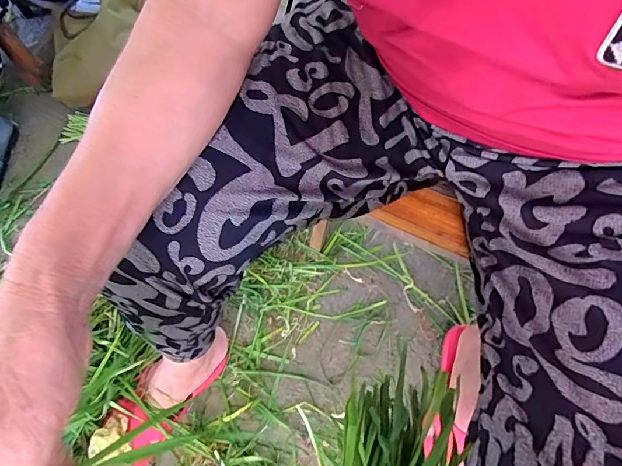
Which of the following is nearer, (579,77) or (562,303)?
(579,77)

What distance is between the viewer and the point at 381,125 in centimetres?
34.5

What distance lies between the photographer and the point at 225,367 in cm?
67.1

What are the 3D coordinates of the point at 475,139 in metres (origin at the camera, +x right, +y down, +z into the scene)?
(0.125, -0.074, 0.317)

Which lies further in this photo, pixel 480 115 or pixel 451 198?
pixel 451 198

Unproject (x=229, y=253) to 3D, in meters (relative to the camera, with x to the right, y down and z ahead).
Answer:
(-0.063, 0.014, 0.300)

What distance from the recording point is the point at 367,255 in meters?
0.745

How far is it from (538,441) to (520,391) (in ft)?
0.100

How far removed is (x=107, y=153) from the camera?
8.63 inches

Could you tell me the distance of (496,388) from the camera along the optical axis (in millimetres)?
299

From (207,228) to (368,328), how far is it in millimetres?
480

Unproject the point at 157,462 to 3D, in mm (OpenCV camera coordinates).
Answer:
(-231, 340, 615)

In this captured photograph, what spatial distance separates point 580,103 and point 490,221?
0.374 feet

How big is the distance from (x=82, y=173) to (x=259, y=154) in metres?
0.120

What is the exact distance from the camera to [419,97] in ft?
1.055

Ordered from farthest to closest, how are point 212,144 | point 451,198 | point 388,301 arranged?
point 388,301 → point 451,198 → point 212,144

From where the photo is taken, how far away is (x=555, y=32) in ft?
0.699

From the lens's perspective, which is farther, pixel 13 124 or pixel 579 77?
pixel 13 124

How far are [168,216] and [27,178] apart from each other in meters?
0.731

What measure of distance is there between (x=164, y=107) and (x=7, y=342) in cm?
14.9

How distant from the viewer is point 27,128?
828 millimetres

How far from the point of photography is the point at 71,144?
84.0 cm

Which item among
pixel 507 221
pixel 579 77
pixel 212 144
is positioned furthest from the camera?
pixel 507 221
